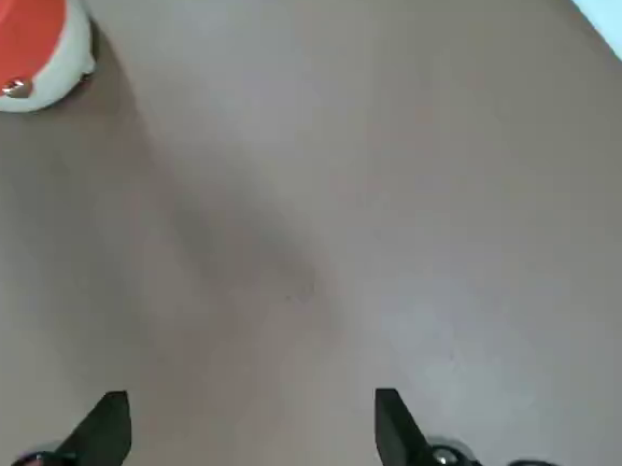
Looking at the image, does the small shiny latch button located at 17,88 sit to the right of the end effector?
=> No
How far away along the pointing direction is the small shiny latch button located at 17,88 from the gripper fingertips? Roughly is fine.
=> Approx. 28 centimetres
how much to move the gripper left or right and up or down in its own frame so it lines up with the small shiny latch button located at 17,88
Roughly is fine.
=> 26 centimetres to the left; 18 centimetres up
